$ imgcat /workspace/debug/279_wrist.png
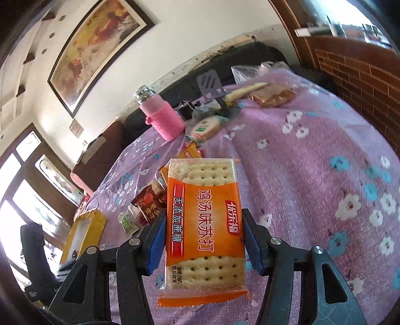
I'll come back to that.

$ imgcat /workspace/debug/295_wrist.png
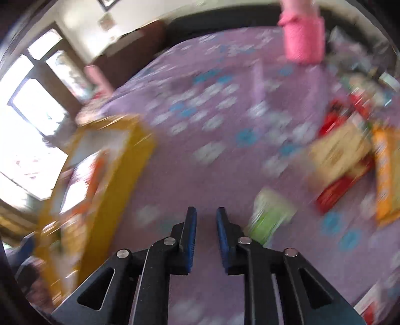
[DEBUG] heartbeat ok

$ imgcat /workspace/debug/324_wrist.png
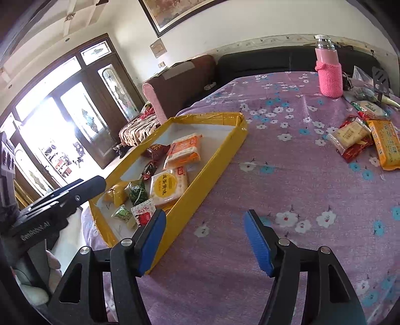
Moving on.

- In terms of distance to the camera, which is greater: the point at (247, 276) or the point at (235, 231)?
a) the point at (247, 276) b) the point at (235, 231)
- b
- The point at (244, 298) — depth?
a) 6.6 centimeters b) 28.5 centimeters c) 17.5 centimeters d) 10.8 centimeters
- d
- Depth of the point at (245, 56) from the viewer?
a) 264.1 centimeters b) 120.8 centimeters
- b
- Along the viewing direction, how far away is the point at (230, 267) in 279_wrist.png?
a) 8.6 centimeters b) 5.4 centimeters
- a
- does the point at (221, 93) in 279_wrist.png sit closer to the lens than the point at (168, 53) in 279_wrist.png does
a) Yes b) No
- a
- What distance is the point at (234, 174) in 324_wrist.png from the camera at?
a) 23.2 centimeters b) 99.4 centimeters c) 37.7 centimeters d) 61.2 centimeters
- a
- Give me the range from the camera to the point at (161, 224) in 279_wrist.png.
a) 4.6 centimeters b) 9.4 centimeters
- b
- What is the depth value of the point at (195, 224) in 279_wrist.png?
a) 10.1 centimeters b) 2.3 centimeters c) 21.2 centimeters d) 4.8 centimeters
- a
